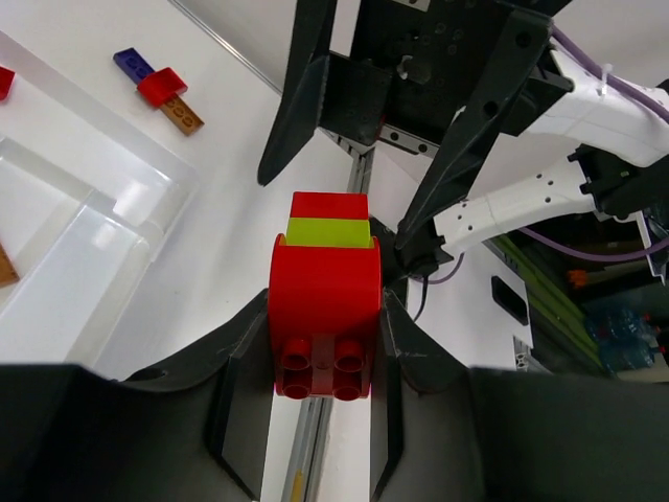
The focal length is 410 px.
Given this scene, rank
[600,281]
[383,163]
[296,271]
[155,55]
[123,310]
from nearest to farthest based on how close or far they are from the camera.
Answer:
[296,271], [123,310], [155,55], [383,163], [600,281]

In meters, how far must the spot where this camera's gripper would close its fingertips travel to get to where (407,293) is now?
0.603

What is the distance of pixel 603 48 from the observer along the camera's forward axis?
65.1 centimetres

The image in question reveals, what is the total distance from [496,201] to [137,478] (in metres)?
0.556

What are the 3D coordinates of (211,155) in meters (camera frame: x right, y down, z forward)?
(-0.168, -0.136, 0.561)

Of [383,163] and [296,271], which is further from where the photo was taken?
[383,163]

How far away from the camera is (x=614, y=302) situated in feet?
12.599

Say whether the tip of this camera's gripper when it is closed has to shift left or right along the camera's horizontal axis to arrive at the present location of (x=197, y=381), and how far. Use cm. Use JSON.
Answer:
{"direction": "left", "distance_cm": 1.7}

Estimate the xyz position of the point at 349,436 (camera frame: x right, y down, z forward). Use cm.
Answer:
(1.9, 23.5, 52.9)

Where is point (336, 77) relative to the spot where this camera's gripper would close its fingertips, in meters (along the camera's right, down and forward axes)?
(0.007, -0.124, 0.100)

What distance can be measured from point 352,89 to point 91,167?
33.2cm

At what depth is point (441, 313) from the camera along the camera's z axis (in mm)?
785

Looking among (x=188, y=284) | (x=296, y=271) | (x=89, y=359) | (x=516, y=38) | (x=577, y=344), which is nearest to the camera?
(x=296, y=271)

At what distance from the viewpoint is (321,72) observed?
0.786ft

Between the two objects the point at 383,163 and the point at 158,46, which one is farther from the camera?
the point at 383,163

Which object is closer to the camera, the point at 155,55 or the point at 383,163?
the point at 155,55

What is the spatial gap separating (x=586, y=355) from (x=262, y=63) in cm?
398.2

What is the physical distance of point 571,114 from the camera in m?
0.362

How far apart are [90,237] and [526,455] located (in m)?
0.460

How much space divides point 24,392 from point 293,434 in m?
0.493

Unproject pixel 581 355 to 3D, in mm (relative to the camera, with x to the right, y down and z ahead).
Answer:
(2160, 876, 3555)

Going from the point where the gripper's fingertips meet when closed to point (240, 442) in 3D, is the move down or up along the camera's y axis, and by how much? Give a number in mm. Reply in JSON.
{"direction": "down", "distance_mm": 25}

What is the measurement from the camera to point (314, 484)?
1.549 ft

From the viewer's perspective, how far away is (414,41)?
0.744ft

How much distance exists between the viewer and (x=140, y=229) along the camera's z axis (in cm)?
44.1

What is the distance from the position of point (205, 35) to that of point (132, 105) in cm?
22.0

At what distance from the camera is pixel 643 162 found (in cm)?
42.4
